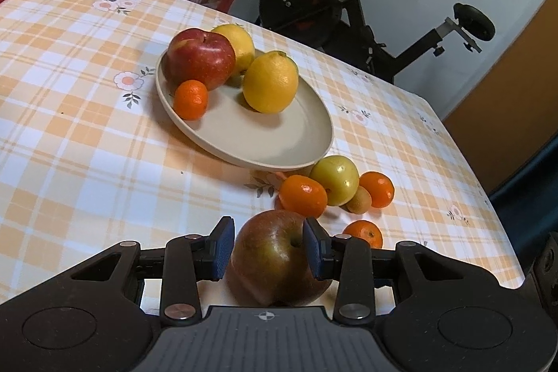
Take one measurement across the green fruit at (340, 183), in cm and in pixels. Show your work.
Actual size: about 4.5 cm
Edges: (323, 158), (350, 198)
Size in pixels = sqrt((350 - 323)^2 + (198 - 158)^2) = 48 px
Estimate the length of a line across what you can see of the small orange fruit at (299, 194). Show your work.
Actual size: about 4.1 cm
Edges: (280, 187), (326, 204)
Size in pixels = sqrt((326 - 280)^2 + (204 - 187)^2) = 49 px
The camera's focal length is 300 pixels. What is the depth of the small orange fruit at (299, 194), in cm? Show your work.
Distance = focal length * actual size / size in pixels = 300 * 4.1 / 49 = 25.1 cm
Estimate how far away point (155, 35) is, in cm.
33.8
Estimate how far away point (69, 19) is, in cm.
28.4
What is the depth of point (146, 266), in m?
0.091
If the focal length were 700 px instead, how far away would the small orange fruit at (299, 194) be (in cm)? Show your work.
Distance = focal length * actual size / size in pixels = 700 * 4.1 / 49 = 58.6 cm
